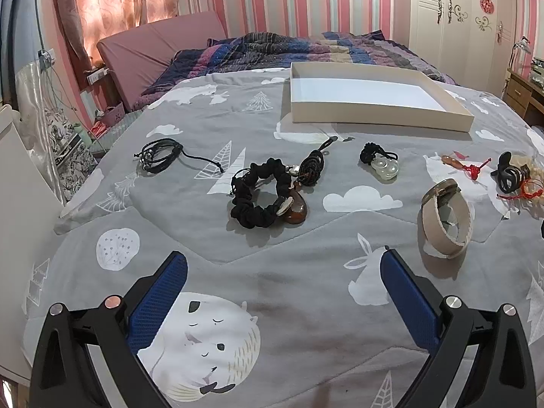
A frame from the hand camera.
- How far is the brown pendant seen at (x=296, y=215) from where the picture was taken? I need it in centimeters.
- Approximately 21.0 cm.
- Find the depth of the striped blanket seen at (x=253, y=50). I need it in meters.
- Approximately 1.663 m.
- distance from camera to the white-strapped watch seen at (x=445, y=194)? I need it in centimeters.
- Approximately 19.0 cm.
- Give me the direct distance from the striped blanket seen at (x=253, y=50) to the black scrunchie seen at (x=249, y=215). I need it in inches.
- Approximately 73.1 in.
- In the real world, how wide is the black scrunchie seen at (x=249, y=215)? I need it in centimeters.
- Approximately 5.6 cm.
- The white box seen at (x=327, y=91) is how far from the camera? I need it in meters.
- Approximately 0.429 m.
